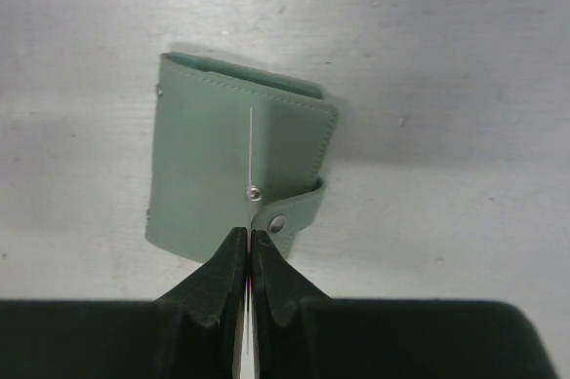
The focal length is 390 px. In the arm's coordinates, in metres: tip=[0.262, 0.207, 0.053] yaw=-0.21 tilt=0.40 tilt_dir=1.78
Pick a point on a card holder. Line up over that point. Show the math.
Card holder: at (206, 94)
Going straight down, the gripper lands at: (263, 187)
Gap right in the picture ~ -0.024 m
Gap up in the picture ~ 0.043 m
Picture right, in the arm's axes = (cos(yaw), sin(yaw)) = (cos(-0.21), sin(-0.21)) = (0.978, -0.208)
Picture up, in the arm's axes = (-sin(yaw), cos(yaw)) = (0.208, 0.978)
Move = gap right * picture right + gap up * picture up = -0.024 * (0.978, -0.208) + 0.043 * (0.208, 0.978) = (-0.015, 0.047) m
New position = tip + move = (0.262, 0.207) + (-0.015, 0.047) = (0.247, 0.254) m
Distance to move = sqrt((-0.015)**2 + 0.047**2) = 0.049 m
Lined up before moving (within 0.02 m)? 0.049 >= 0.02, so no
